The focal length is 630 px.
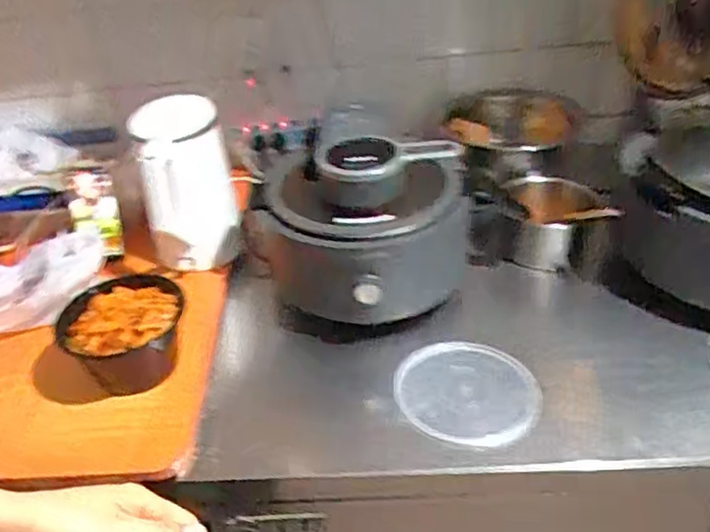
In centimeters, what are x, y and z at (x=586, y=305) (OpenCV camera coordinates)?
(36.1, 6.2, 101.6)

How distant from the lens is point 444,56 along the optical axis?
1.309 meters

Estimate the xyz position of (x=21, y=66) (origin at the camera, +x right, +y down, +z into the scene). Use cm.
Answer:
(-74.2, -44.4, 136.8)

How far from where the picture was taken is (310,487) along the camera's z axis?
0.755 m

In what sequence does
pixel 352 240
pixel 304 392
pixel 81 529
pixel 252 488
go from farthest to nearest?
pixel 304 392 > pixel 352 240 > pixel 252 488 > pixel 81 529

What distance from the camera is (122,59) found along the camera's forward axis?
1.308 meters

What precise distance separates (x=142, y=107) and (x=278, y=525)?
0.829 metres

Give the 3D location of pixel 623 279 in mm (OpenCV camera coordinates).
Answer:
(402, 20, 981)

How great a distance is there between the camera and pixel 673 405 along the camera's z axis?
822 millimetres

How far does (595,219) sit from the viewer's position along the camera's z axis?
973 millimetres

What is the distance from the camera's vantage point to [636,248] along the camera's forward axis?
947 millimetres

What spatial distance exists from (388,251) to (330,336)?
0.696 ft

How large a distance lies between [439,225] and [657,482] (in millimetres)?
394

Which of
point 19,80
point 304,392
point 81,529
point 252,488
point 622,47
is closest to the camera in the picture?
point 81,529

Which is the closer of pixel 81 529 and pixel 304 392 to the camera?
pixel 81 529

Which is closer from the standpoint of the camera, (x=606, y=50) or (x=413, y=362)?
(x=413, y=362)

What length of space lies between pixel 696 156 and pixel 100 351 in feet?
3.041

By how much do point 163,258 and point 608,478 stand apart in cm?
72.4

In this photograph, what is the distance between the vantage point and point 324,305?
0.956m

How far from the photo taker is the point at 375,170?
865 millimetres

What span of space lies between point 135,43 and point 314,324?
73.0cm

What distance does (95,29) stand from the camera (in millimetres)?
1316

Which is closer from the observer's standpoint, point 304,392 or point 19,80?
point 304,392
